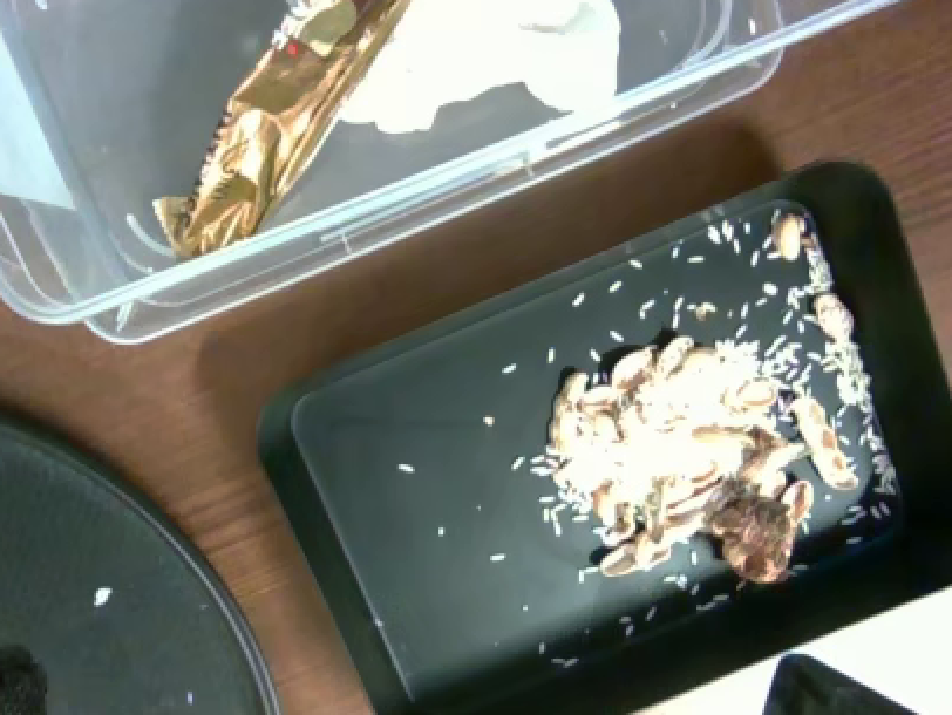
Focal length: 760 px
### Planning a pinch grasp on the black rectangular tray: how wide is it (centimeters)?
18.8cm

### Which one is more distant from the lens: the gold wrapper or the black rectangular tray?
the black rectangular tray

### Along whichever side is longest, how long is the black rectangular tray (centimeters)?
27.5cm

